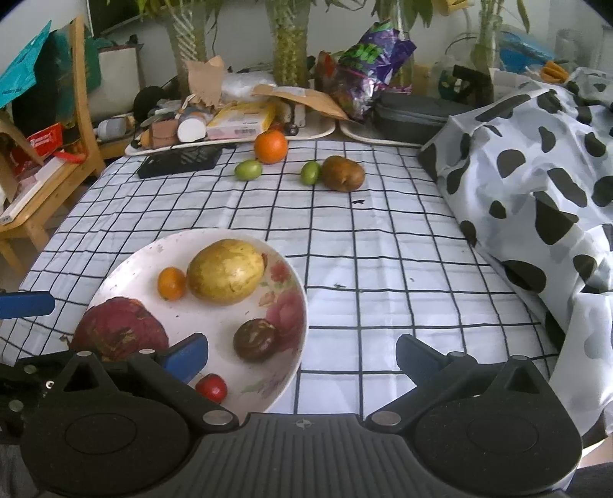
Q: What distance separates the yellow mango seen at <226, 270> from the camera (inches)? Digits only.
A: 8.3
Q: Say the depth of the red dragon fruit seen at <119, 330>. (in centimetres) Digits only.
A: 14.9
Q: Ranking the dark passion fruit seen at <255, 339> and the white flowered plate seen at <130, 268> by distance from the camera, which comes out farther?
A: white flowered plate
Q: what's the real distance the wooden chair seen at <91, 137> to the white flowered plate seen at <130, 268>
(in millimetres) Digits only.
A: 808
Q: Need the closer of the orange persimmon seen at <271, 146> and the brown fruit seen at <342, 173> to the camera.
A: brown fruit
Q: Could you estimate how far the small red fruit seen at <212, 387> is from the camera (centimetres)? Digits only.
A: 17.9
